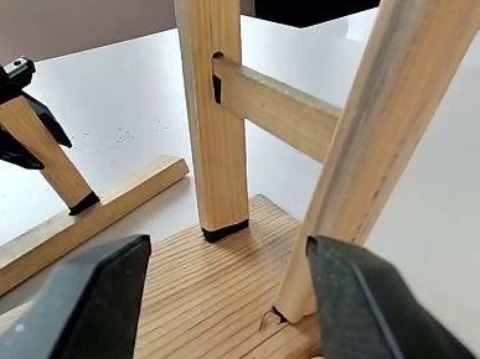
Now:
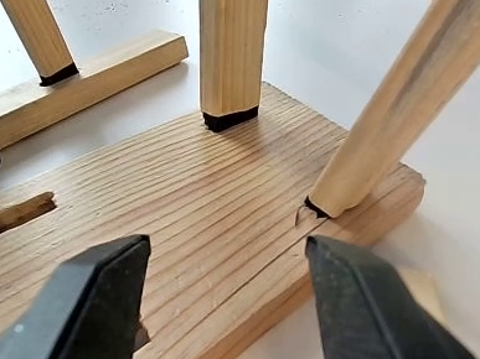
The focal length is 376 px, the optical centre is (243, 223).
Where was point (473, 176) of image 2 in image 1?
[437, 248]
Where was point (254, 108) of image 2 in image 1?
[244, 221]
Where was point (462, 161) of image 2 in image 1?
[426, 236]
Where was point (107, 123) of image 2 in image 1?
hidden
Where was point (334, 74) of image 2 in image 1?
[310, 170]
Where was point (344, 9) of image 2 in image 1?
hidden
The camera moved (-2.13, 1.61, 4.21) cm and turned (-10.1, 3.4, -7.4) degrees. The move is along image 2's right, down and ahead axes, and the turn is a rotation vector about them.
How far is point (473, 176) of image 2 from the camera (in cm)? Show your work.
In image 1: (437, 248)
Lens distortion: small
Without the rotation = (437, 248) rotated by (10.1, -3.4, 7.4) degrees = (409, 205)
Shift in x = 409 − 473 = -64 px
Pixels from centre = 409 − 243 = 166 px
Depth = (focal length × move right − pixels from centre × move ahead) / shift = (376 × (-2.13) − 166 × 4.21) / (-64) = (-800.88 − 698.86) / (-64) = -1499.74 / (-64) = 23.4 cm
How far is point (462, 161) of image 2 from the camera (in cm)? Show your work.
In image 1: (426, 236)
Lens distortion: small
Without the rotation = (426, 236) rotated by (10.1, -3.4, 7.4) degrees = (401, 192)
Shift in x = 401 − 462 = -61 px
Pixels from centre = 401 − 243 = 158 px
Depth = (focal length × move right − pixels from centre × move ahead) / shift = (376 × (-2.13) − 158 × 4.21) / (-61) = (-800.88 − 665.18) / (-61) = -1466.06 / (-61) = 24.0 cm
